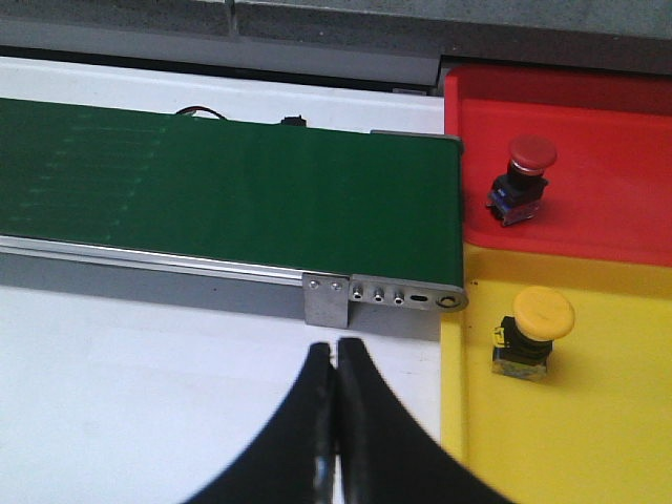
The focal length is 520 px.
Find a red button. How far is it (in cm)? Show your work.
Location: (532, 152)
Opposite edges: (510, 152), (555, 152)
Size in pixels = 555 - 510 = 45 px
Actual size ~ 3.5 cm
Depth = focal length * actual size / size in pixels = 520 * 3.5 / 45 = 40.4 cm
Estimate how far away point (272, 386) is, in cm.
37.4
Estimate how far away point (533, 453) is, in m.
0.345
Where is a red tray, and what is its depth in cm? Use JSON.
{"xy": [605, 209], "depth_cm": 47.7}
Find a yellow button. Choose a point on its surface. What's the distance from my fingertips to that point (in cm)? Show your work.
Where the fingertips would meet: at (346, 381), depth ~ 11.7 cm
Yellow button: at (542, 312), depth ~ 32.7 cm
Ahead = object depth - fingertip depth = 32.7 - 11.7 = 21.0 cm
Right of the fingertips ~ 12.9 cm
Down from the fingertips ~ 1.4 cm
Straight-line distance = sqrt(ahead**2 + right**2 + down**2) = sqrt(21.0**2 + 12.9**2 + 1.4**2) = 24.7 cm
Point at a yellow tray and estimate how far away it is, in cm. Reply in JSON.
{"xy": [582, 435], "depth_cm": 35.2}
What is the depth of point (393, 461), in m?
0.069
